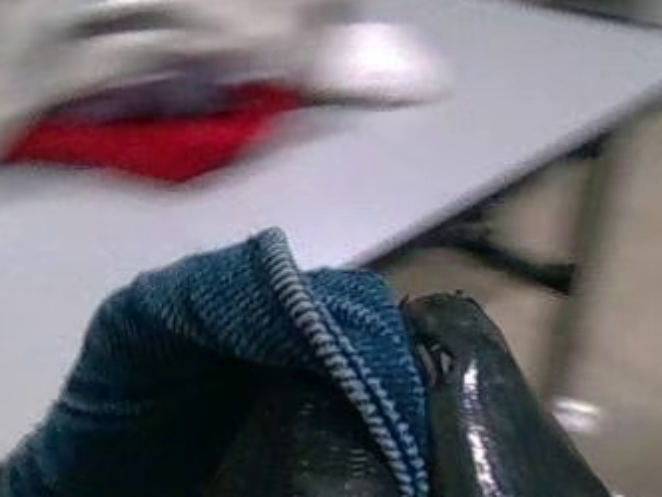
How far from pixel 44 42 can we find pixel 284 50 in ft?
0.41

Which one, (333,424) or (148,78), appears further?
(148,78)

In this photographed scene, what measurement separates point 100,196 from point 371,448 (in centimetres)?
38.4

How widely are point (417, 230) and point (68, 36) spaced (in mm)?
204

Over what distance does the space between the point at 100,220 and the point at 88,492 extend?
1.064 feet

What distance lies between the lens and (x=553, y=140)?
0.50m

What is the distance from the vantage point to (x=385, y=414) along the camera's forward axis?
0.212ft

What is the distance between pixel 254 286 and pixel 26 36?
1.276ft

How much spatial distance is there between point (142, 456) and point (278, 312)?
0.03 metres

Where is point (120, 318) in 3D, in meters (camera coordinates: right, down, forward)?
(-0.022, 0.007, 0.086)

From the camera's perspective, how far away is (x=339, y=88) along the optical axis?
0.51m

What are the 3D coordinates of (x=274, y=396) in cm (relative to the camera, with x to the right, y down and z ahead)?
(-0.5, 1.2, 6.8)

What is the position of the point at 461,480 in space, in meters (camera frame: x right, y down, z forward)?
(0.010, 0.017, 0.060)

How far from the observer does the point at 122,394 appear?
84mm

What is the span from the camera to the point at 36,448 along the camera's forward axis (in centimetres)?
9.7

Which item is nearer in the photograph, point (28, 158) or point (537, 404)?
point (537, 404)

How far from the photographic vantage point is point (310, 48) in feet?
1.49

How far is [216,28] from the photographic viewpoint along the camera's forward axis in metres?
0.42

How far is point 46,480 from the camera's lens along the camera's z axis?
95 mm

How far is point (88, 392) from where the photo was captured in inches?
3.50
